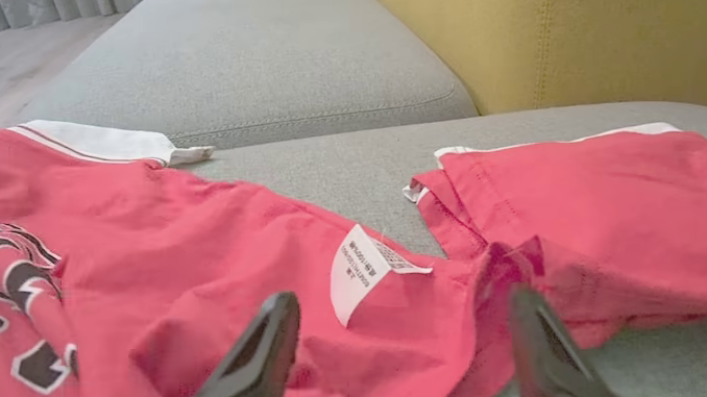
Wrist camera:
[request] The spot at (x=517, y=28) is how far from the camera?
[reply] Approximately 54.3 centimetres
[request] what is distance between the spot at (x=69, y=222) and the spot at (x=680, y=166)
[reply] Approximately 30.8 centimetres
[request] Along the viewing direction, how far away is the spot at (x=581, y=145)?
[reply] Approximately 26.7 centimetres
[request] distance camera the spot at (x=308, y=229)
[reply] Approximately 25.0 centimetres
[request] The spot at (x=3, y=376) is how far from the camera?
[reply] Approximately 19.9 centimetres
[request] How much distance separates the camera from the spot at (x=69, y=222)?
[reply] Approximately 27.8 centimetres
